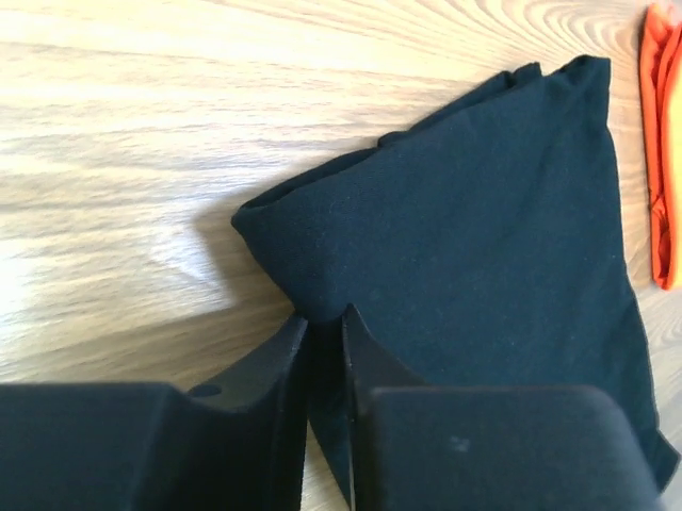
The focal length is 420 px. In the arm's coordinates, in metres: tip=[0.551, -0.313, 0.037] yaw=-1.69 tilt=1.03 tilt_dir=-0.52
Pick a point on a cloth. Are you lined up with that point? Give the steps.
Cloth: at (467, 233)
Going straight down, the gripper lands at: (324, 306)
Error right in the picture ≈ 0.089 m
Error up in the picture ≈ 0.031 m
Picture right, in the arm's axes = (cos(yaw), sin(yaw)) = (cos(-1.69), sin(-1.69)) = (-0.119, -0.993)
Picture up, in the arm's axes = (-sin(yaw), cos(yaw)) = (0.993, -0.119)
Move = error right × picture right + error up × picture up = 0.089 × (-0.119, -0.993) + 0.031 × (0.993, -0.119) = (0.020, -0.092) m
New position = tip + move = (0.551, -0.313) + (0.020, -0.092) = (0.571, -0.405) m
Length of the move = √(0.020² + (-0.092)²) = 0.094 m
Lined up (within 0.02 m)? 0.094 ≥ 0.02, so no
